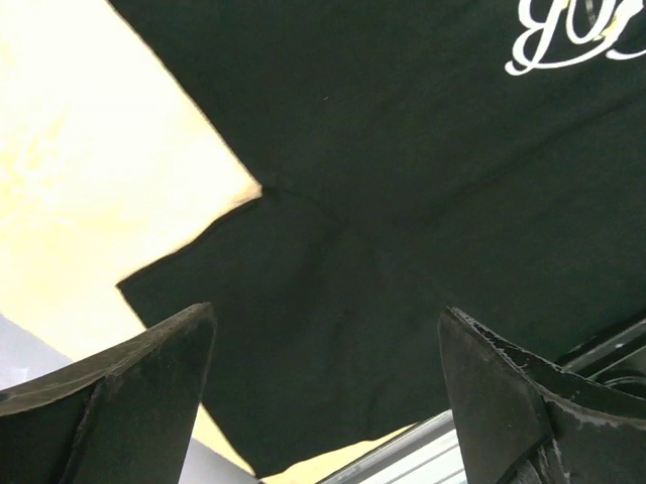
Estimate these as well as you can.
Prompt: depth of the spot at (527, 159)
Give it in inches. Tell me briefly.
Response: Looks like 8.9 in.

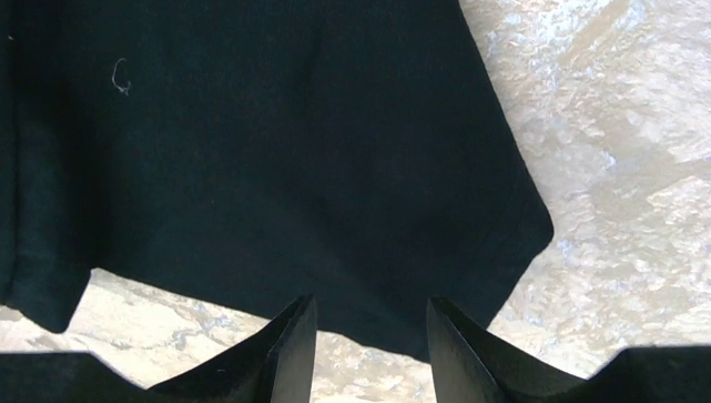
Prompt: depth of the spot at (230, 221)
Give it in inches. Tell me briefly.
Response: Looks like 7.1 in.

